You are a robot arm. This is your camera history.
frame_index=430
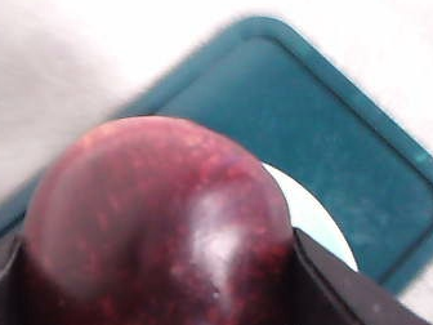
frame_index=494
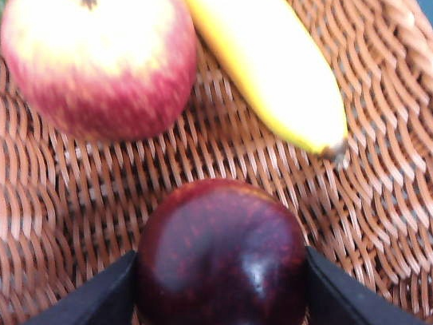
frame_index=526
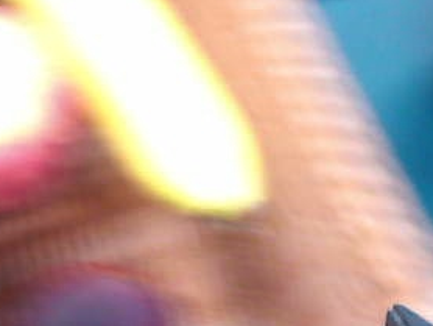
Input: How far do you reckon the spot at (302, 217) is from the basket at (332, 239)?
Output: 1.5 cm.
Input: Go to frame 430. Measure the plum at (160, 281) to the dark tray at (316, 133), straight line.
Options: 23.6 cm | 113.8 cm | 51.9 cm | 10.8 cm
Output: 23.6 cm
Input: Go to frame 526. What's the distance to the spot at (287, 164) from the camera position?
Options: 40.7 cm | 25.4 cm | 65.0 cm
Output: 25.4 cm
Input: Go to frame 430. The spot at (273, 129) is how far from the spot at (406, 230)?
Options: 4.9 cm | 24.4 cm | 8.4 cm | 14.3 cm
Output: 8.4 cm
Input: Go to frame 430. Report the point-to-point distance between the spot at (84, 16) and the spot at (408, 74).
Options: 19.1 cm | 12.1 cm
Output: 19.1 cm
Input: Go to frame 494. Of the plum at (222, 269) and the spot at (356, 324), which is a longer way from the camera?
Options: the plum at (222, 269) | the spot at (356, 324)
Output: the plum at (222, 269)
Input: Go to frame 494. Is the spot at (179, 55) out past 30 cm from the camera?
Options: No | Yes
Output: No
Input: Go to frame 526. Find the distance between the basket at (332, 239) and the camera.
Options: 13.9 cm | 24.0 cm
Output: 24.0 cm
